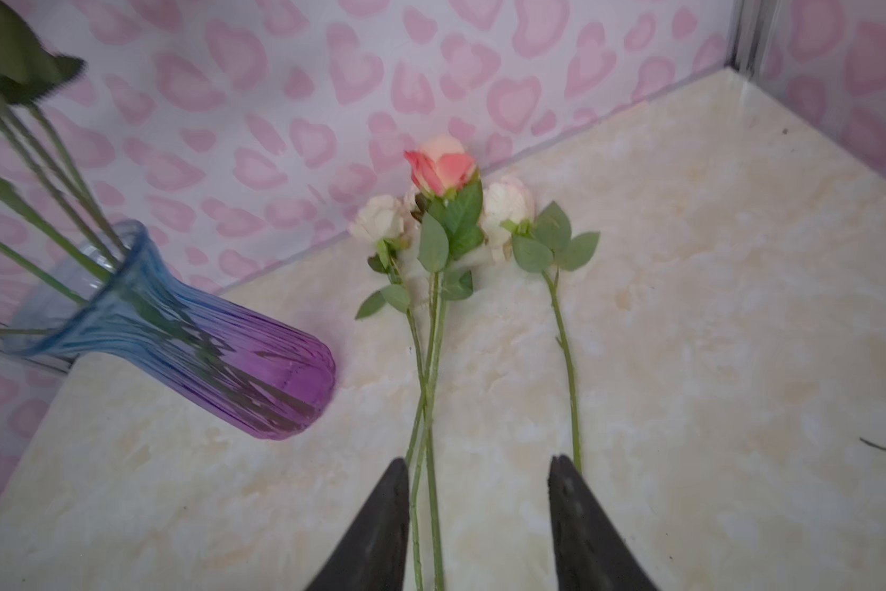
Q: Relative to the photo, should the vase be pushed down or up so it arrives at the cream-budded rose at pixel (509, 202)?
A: Up.
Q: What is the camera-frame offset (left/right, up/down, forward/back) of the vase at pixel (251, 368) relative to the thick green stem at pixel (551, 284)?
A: 0.276 meters left, 0.069 meters down, 0.046 meters back.
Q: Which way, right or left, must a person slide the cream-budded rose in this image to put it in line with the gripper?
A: Left.
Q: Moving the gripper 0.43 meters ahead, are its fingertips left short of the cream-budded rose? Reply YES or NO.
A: NO.
